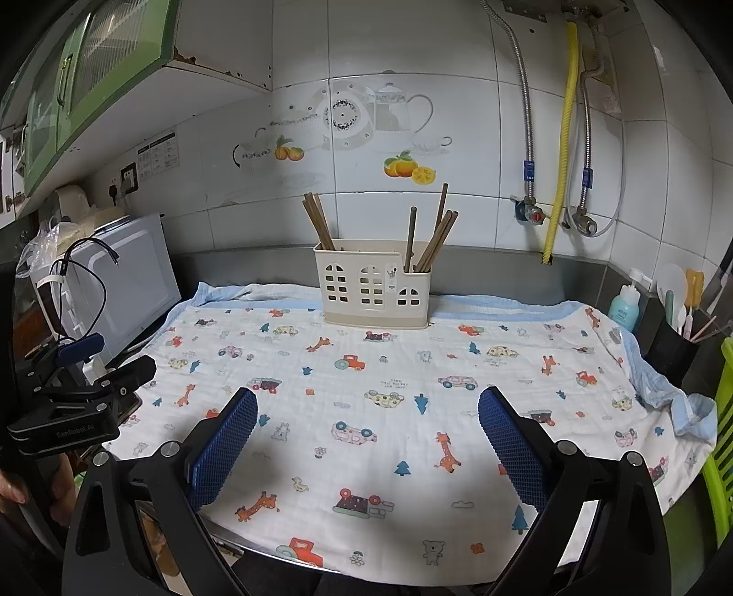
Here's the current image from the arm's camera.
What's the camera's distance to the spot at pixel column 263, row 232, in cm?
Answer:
60 cm.
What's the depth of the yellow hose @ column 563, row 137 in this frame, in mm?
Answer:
349 mm.
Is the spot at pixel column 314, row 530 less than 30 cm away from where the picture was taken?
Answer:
Yes.
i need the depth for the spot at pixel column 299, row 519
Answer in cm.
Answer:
22 cm.
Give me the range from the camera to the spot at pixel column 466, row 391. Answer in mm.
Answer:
358 mm.
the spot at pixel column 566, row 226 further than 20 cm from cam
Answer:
Yes.
